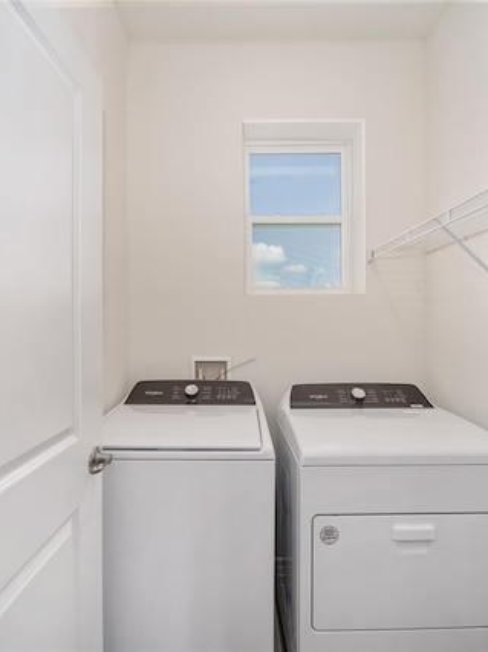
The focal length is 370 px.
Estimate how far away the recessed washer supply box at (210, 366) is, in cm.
195.8
